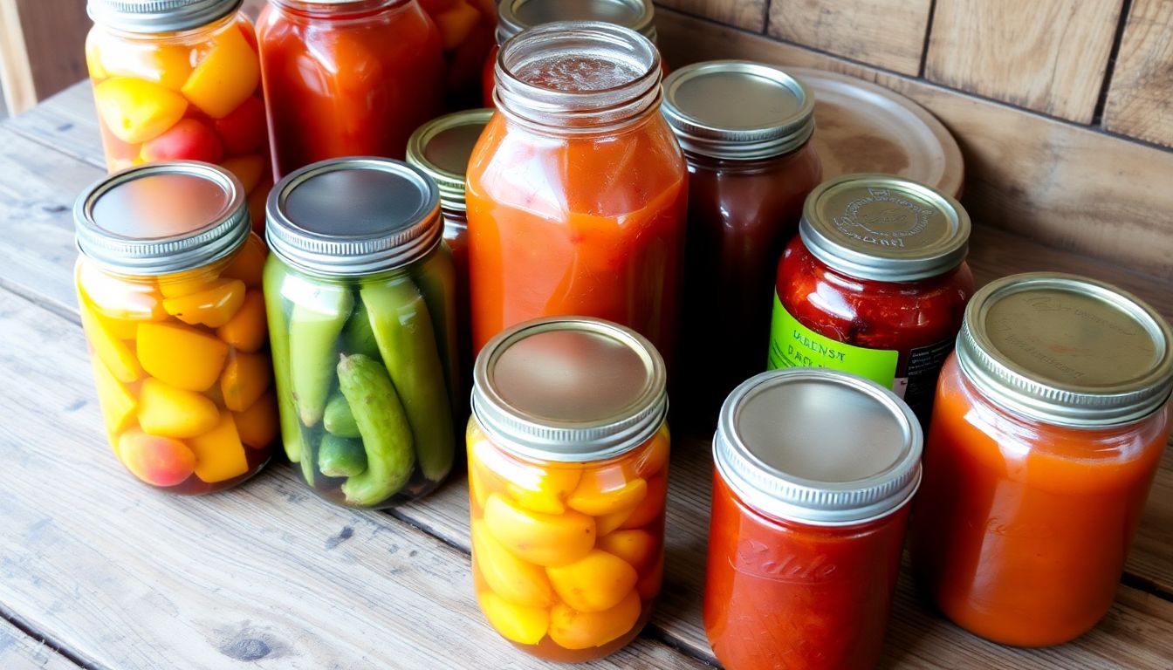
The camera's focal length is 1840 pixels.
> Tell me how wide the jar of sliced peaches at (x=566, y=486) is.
85 mm
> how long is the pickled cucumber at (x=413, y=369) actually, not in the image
95 mm
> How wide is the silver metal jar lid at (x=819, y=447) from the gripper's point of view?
87 mm
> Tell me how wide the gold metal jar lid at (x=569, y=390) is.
84 mm
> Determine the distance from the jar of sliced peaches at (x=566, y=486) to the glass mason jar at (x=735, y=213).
195 mm
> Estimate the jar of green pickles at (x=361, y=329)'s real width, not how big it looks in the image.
87 mm
